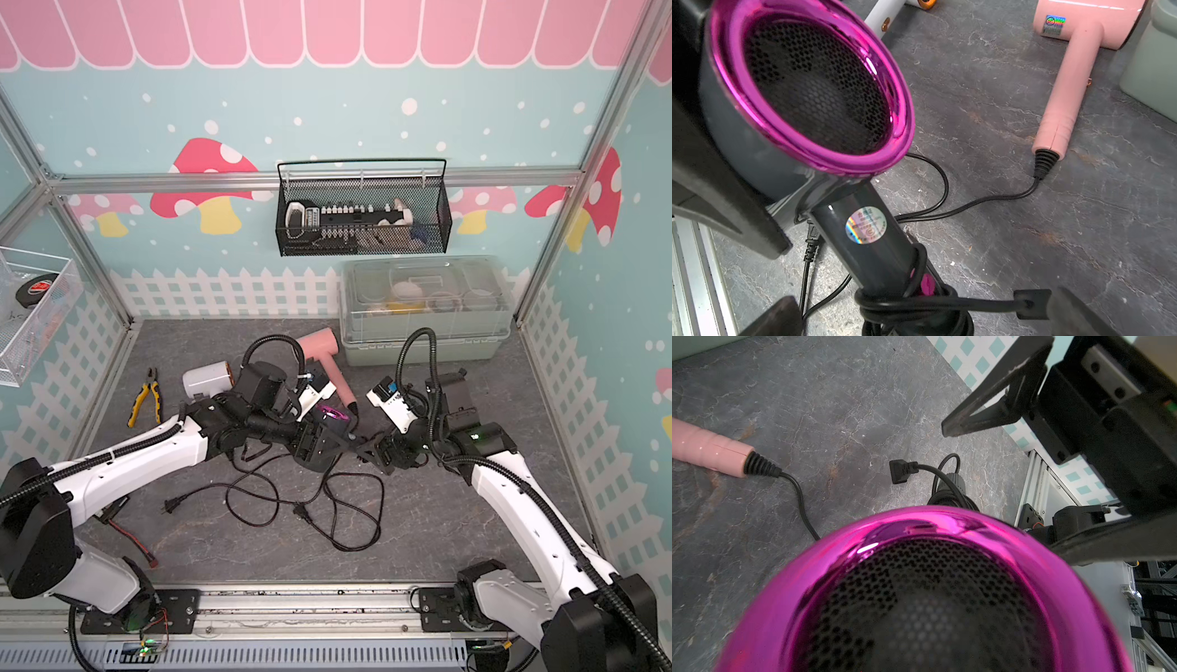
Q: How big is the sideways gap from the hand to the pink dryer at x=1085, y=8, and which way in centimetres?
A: 19.4 centimeters right
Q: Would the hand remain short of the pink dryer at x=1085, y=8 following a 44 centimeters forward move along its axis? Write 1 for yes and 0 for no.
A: 0
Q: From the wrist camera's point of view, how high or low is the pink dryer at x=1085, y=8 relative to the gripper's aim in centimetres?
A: 11.9 centimeters up
